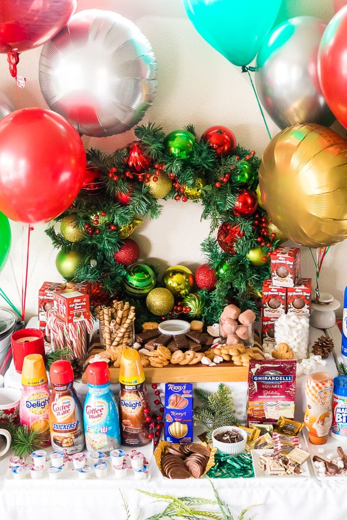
Camera distance of the christmas wreath? I need it in m. Round it. Answer: about 2.3 metres
From this vantage point, how far off is the coffee creamer bottle seen at (132, 400)? I need it in m. Round it. Answer: about 2.1 metres
How far does the camera sit from the spot at (41, 159)? I need it in m. Round it. Answer: about 2.0 metres
What distance separates the silver foil balloon seen at (99, 73) from the camera? I need it in m. Round it. Answer: about 2.1 metres
Tell me the distance from the viewpoint to the spot at (230, 155). I need it in m. Round it. Answer: about 2.3 metres
